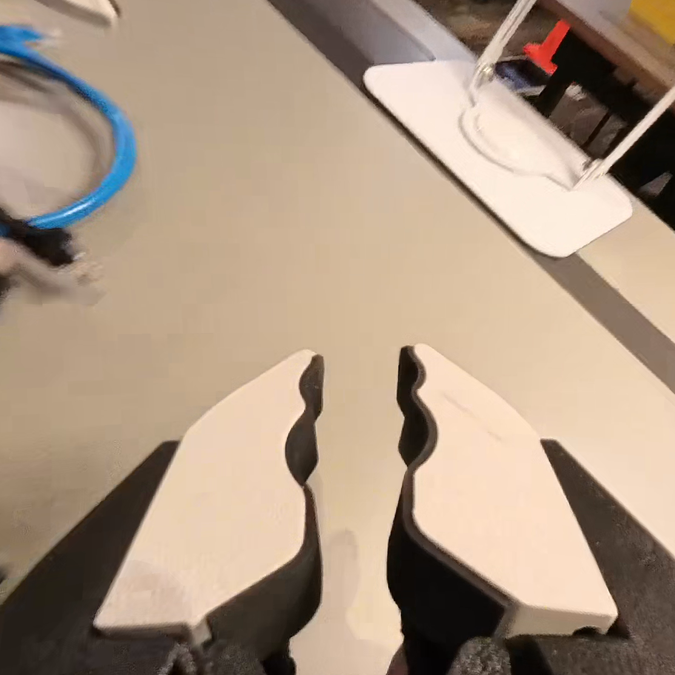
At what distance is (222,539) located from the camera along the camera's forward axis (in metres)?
0.073

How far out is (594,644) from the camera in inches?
2.18

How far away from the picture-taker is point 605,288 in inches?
13.98

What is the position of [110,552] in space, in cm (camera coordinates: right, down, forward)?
(-3.3, 3.2, 7.1)

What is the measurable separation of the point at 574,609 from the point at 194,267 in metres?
0.234

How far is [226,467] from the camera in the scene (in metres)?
0.087

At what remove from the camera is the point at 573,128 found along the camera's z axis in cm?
273.4

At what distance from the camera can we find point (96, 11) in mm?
176

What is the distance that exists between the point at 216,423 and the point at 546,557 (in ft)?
0.214

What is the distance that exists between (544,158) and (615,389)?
229mm

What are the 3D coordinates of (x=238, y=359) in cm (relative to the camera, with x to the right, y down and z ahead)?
(-4.5, 1.2, 23.1)

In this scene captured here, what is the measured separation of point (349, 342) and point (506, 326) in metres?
0.107

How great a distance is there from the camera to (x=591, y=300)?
0.342 meters

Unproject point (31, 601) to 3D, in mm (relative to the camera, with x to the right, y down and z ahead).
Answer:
(-41, 36, 65)

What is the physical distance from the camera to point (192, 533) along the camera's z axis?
0.243 feet

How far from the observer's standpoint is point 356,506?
202mm
